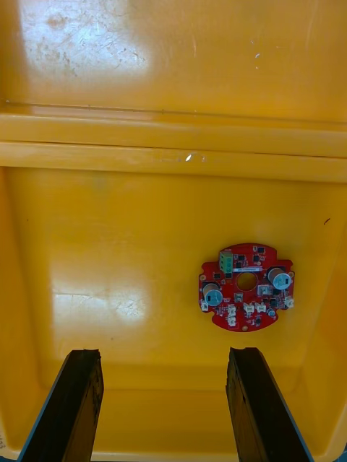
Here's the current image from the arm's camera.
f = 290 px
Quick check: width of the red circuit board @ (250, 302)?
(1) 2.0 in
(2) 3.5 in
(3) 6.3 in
2
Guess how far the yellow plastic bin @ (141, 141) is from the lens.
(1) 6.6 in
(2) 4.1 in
1
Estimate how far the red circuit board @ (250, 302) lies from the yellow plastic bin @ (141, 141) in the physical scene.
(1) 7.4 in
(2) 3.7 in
1
